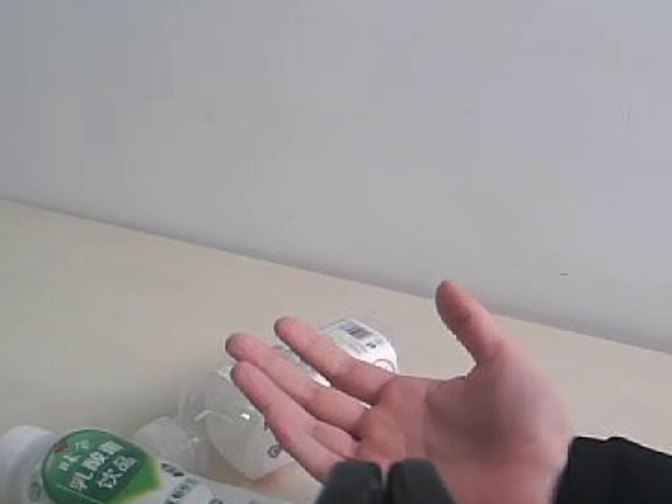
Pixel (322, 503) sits 0.102 meters from the camera.
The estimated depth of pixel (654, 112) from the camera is 0.647 meters.
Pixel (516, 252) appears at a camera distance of 0.740 meters.
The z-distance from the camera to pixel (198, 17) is 0.753 meters.
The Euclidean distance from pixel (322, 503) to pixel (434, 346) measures 0.617 meters.
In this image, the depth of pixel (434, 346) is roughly 0.712 meters.
